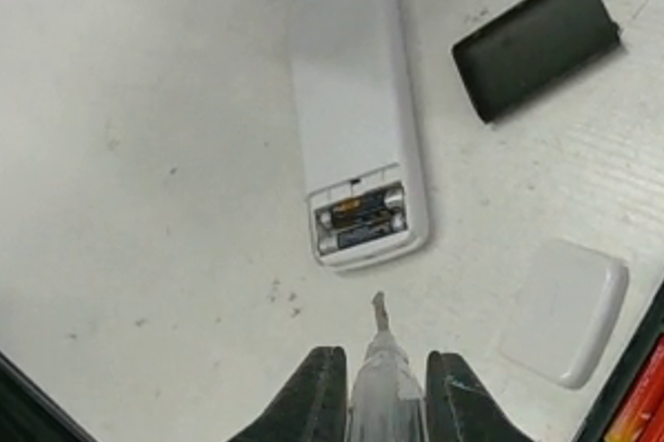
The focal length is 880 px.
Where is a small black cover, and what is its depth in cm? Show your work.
Pixel: (556, 32)
Edge pixels: (465, 84), (603, 3)
Span in the image = √((603 - 465)² + (84 - 3)²) = 160 px
Real span ≈ 6.2 cm
Depth = focal length × real span / span in the image = 880 × 6.2 / 160 = 34.1 cm
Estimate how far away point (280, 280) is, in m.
0.401
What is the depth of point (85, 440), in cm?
45.6
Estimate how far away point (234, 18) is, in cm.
44.5
